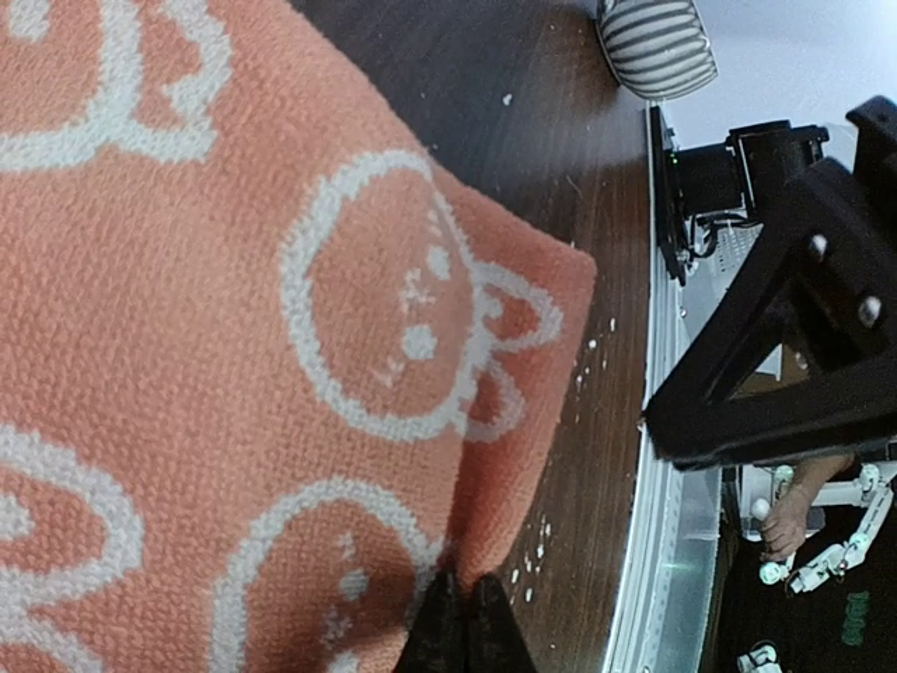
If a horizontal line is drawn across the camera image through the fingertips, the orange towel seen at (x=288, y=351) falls above it.
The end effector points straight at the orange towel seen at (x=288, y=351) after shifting 2.5cm to the left and 6.1cm up.
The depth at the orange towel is 6.1cm.
